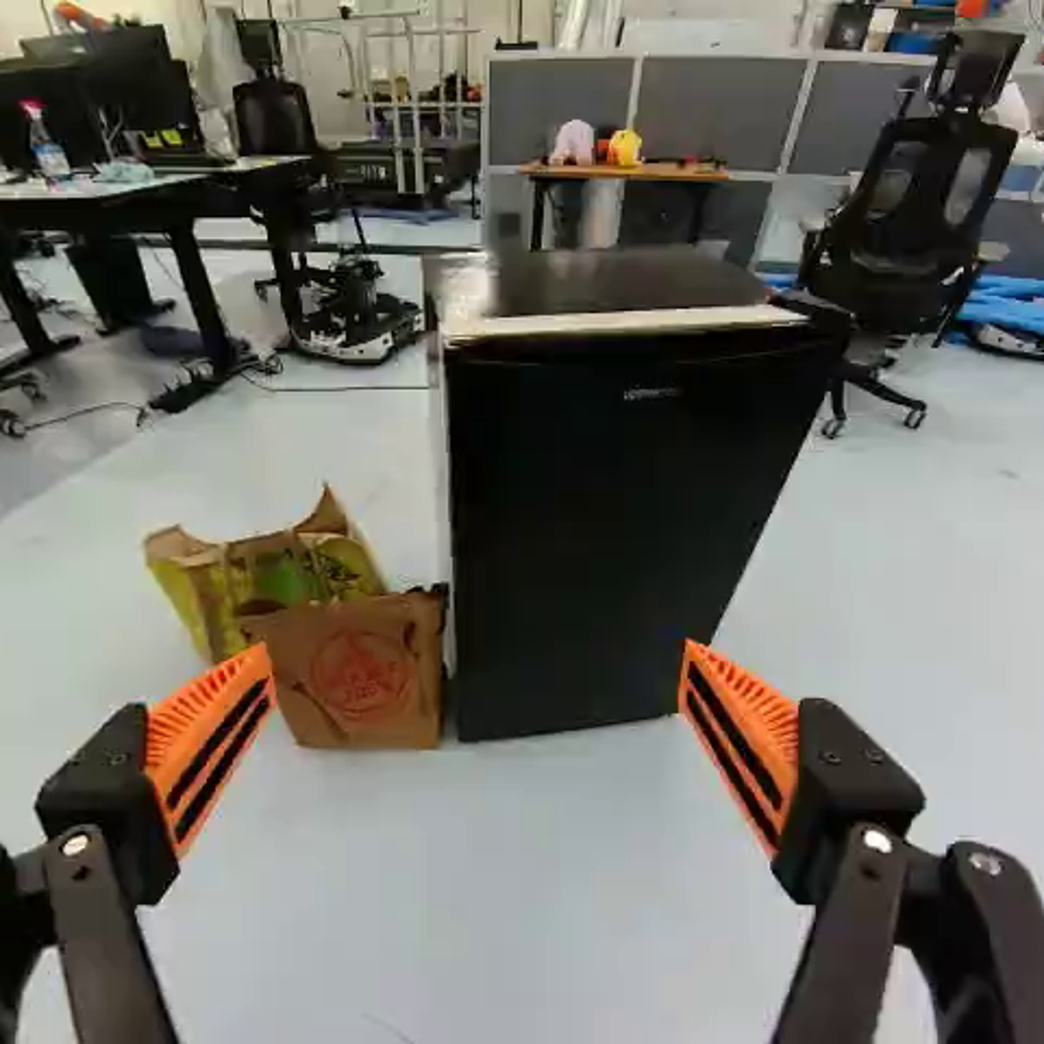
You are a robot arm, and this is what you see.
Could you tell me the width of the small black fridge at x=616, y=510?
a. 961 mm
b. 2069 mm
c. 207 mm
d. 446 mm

d

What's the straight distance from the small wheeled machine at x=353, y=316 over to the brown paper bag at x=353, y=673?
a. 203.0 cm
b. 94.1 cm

a

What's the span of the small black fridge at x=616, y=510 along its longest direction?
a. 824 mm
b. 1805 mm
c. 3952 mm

a

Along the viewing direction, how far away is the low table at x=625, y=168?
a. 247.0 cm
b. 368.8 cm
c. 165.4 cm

a

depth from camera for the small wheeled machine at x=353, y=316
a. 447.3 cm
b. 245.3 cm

b

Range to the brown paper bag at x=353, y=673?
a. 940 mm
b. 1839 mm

a

